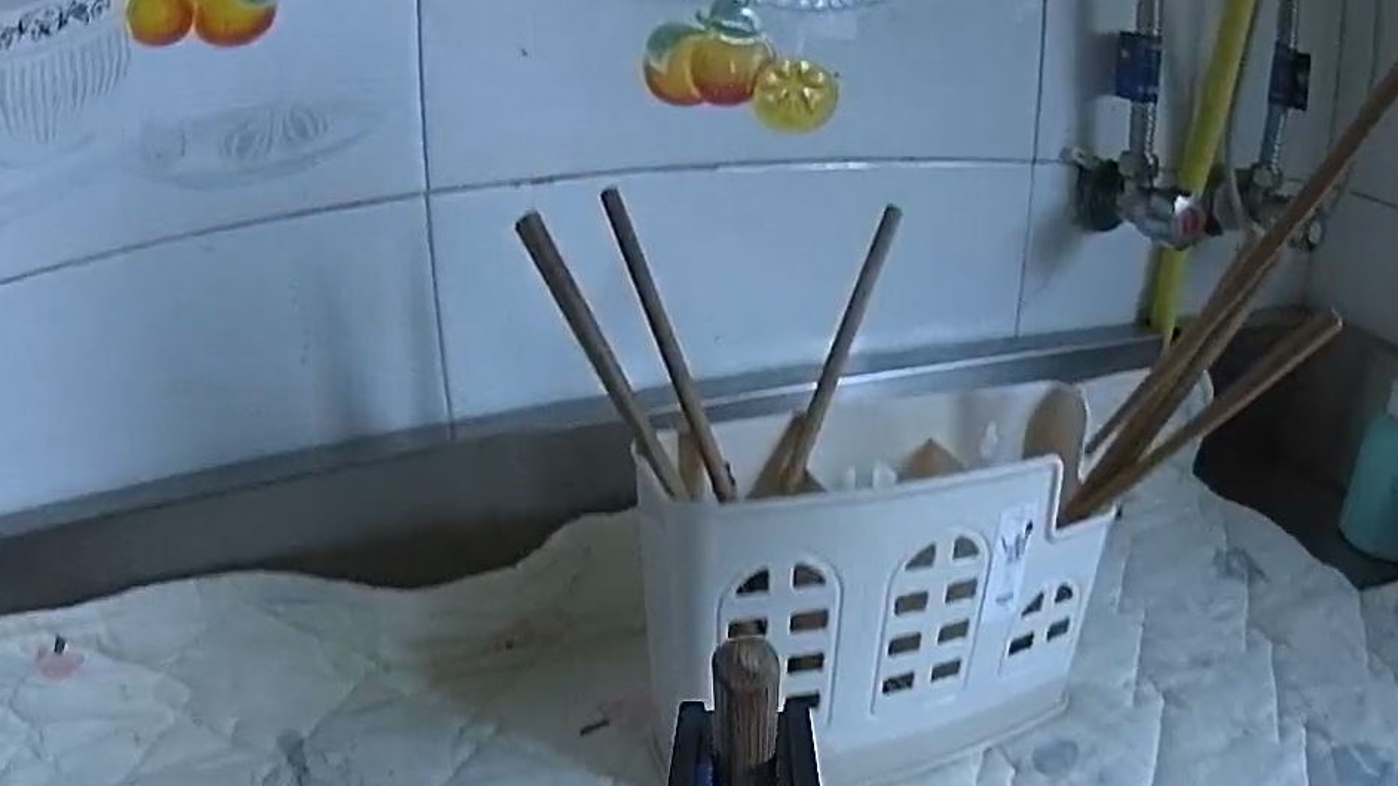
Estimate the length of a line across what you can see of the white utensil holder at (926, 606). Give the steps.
Real size ~ 15.4 cm
Edges: (883, 401), (920, 769)
Size in pixels = sqrt((920 - 883)**2 + (769 - 401)**2) = 370 px
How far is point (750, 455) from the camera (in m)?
0.349
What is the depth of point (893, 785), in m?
0.366
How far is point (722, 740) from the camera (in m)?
0.120
